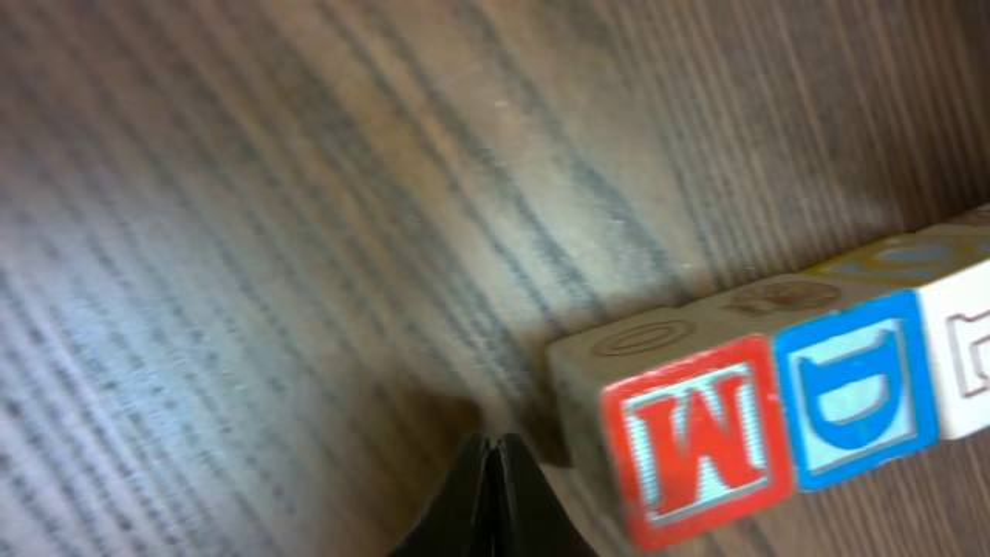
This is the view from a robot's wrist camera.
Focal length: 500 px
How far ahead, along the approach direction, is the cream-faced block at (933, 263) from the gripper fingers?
approx. 1.6 centimetres
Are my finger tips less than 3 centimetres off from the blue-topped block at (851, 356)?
no
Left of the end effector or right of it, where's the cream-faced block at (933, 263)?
right
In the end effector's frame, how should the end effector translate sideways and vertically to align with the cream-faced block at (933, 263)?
right 8.5 centimetres / up 3.4 centimetres
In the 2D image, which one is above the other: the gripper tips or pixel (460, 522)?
the gripper tips
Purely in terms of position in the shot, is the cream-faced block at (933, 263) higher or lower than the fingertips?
higher
